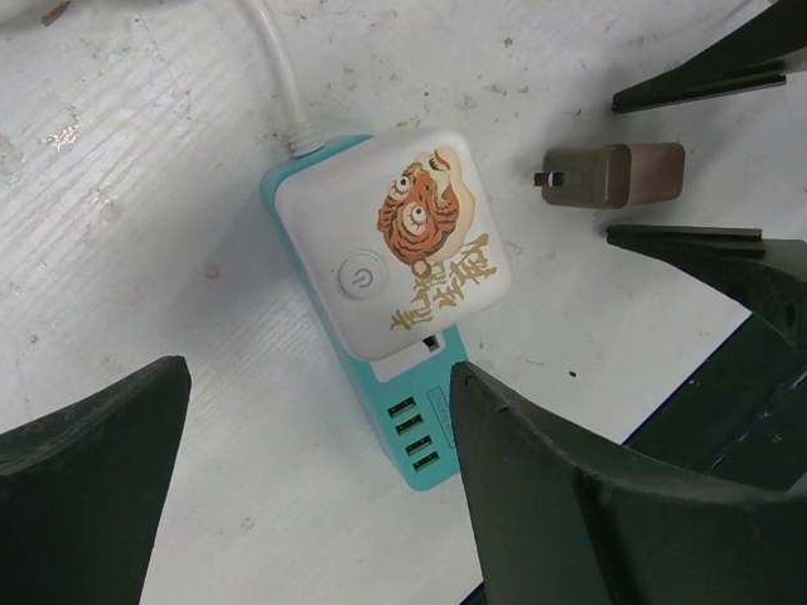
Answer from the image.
Question: Must the jaws be moved left so they line up with the blue power strip near (x=404, y=397)? Answer yes or no.
Answer: No.

Question: Along the gripper's pointing direction, would the blue power strip near (x=404, y=397) lie beyond a 1.7 cm advance? Answer yes or no.
Answer: Yes.

